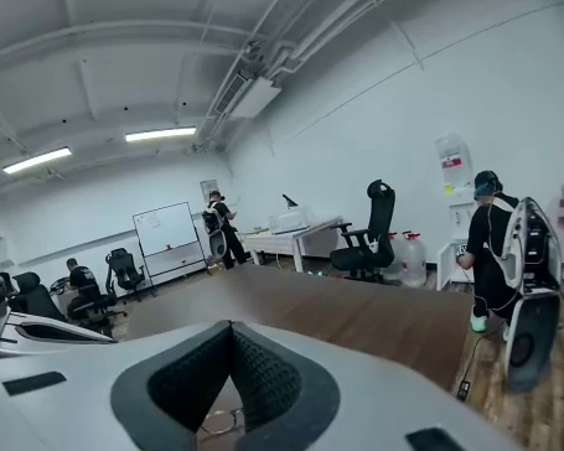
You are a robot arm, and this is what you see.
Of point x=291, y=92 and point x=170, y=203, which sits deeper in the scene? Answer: point x=170, y=203
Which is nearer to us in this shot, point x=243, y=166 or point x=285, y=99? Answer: Point x=285, y=99 is closer to the camera.
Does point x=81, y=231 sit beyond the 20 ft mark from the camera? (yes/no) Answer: No
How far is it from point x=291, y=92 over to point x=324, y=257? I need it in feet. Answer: Close to 8.4 ft.
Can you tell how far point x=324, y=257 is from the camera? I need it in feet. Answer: 9.5 ft, roughly.
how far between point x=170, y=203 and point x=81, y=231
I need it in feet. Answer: Just about 6.7 ft.
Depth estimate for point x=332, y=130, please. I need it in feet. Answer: About 7.7 ft.
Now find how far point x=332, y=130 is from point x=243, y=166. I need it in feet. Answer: About 7.4 ft apart.
